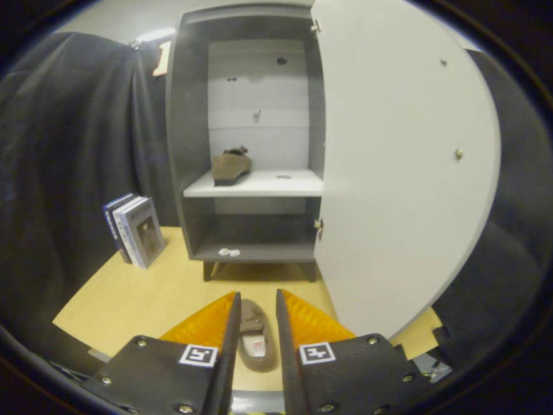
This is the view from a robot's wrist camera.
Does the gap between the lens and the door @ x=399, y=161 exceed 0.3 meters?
no
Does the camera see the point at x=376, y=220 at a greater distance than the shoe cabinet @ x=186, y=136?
no
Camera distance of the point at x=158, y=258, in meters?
0.657 meters
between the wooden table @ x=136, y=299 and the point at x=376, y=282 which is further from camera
the wooden table @ x=136, y=299
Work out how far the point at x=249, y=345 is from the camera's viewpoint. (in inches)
12.9 inches
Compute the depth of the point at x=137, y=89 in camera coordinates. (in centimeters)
69.8 centimeters
